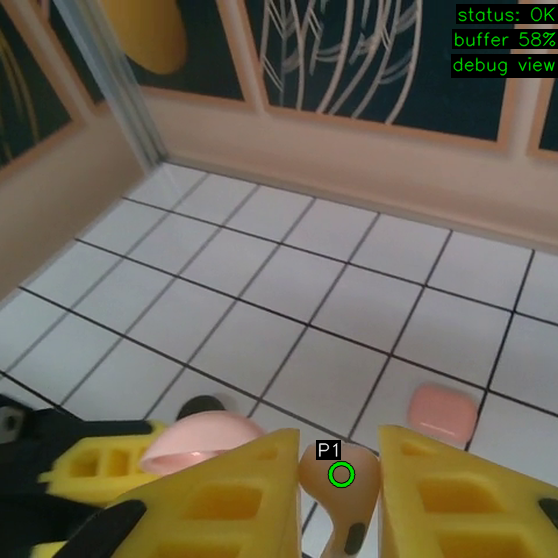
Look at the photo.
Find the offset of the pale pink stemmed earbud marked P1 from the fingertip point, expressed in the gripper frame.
right 0.0 cm, down 0.0 cm and back 0.5 cm
